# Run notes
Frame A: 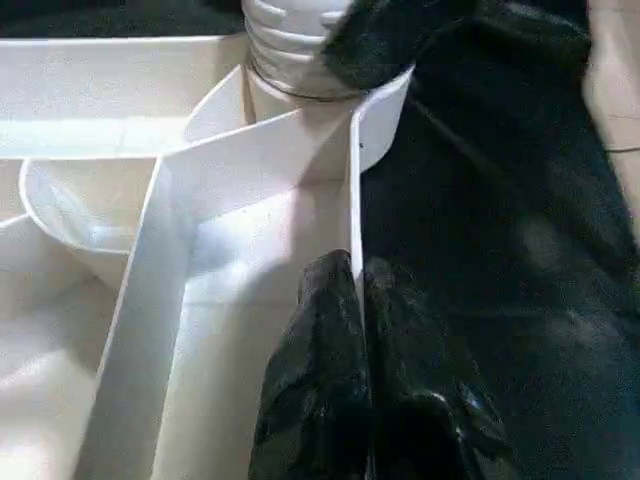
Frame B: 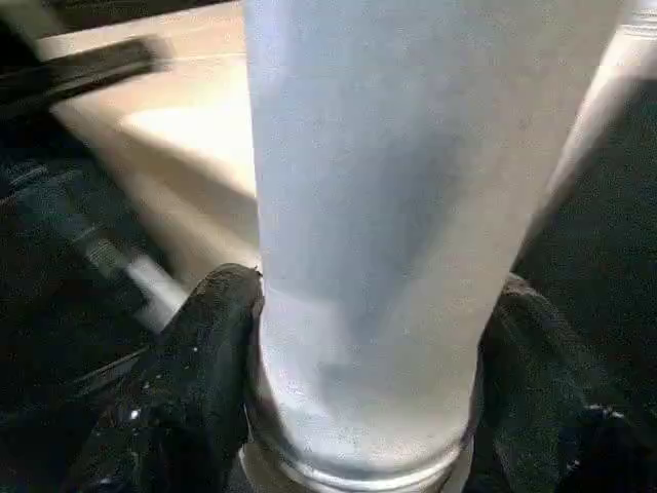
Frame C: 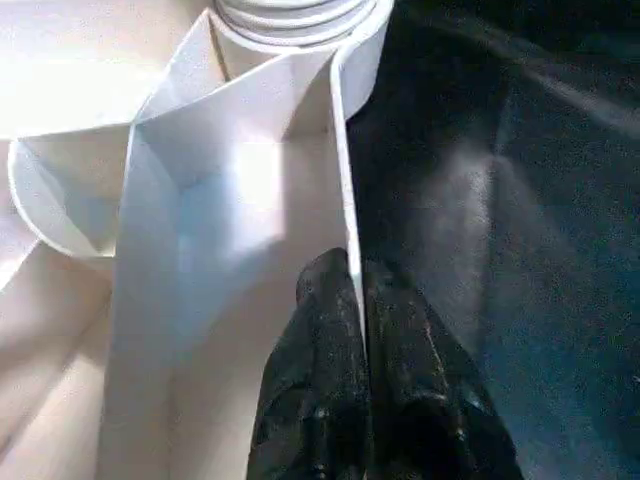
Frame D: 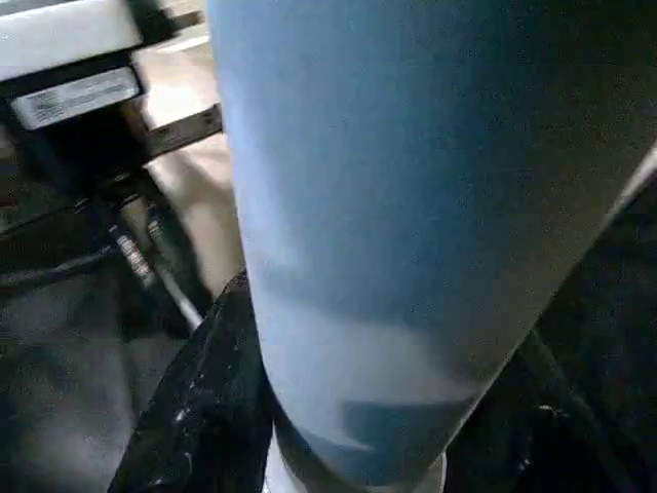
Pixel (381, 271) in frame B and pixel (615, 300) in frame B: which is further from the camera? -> pixel (615, 300) in frame B
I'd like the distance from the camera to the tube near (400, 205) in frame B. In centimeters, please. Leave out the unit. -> 4.7
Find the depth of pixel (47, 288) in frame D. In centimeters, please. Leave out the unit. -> 20.0
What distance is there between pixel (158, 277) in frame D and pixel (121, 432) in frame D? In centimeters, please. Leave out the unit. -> 6.1
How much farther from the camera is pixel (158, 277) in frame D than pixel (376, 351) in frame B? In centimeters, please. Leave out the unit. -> 10.1
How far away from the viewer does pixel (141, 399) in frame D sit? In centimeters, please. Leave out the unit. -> 16.4
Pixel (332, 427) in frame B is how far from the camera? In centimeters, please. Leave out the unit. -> 7.1
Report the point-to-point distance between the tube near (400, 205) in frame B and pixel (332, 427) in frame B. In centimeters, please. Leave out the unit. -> 4.5
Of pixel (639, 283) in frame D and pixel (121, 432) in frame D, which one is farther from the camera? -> pixel (639, 283) in frame D
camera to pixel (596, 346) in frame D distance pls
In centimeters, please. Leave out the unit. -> 19.3
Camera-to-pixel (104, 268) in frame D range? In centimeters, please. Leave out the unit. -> 20.8
